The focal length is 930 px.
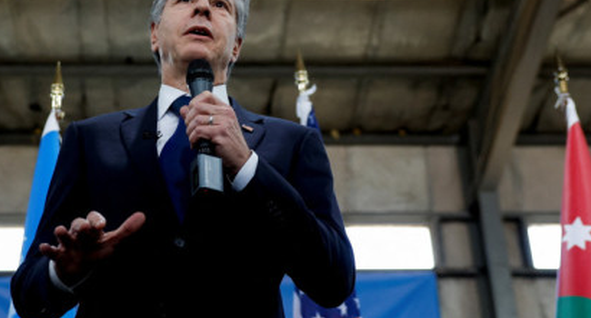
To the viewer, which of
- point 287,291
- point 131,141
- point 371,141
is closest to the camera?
point 131,141

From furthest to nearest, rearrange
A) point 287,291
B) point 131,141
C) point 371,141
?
point 371,141 > point 287,291 > point 131,141

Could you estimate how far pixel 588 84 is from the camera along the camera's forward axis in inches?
343

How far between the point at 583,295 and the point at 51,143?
2556 millimetres

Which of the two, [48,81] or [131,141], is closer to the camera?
[131,141]

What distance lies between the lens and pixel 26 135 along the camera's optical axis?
8.42 meters

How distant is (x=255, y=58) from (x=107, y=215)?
6887mm

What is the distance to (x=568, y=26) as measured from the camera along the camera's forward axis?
26.7ft

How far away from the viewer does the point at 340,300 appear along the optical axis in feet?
4.37

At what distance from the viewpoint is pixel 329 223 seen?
139 centimetres

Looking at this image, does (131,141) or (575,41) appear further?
(575,41)

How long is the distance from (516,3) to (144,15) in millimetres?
2989

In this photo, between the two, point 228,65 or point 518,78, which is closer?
point 228,65

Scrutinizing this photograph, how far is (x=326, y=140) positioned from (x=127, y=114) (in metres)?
7.36

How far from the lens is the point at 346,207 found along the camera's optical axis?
27.7 feet

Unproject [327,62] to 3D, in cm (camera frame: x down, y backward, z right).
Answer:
(-84, -824, 28)

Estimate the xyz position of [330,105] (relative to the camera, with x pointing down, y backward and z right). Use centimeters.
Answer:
(-49, -869, 32)

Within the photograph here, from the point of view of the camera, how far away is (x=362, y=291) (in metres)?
7.47

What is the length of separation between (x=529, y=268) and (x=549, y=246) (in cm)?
36

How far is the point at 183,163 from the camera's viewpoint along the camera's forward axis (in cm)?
136

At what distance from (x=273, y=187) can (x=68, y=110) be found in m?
7.44

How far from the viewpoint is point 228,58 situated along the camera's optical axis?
155 centimetres

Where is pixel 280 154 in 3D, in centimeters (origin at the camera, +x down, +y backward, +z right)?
(-1, -143, -2)
